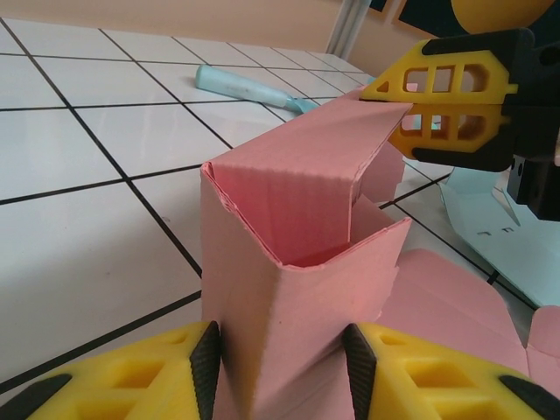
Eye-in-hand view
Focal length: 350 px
the teal toy trowel located at (x=216, y=80) ahead of fingertips along the gripper's pointing direction (centimeters) ... 33
the teal toy trowel located at (x=216, y=80) in-plane gripper correction (centimeters; count left and up as positive) ... +7, +3
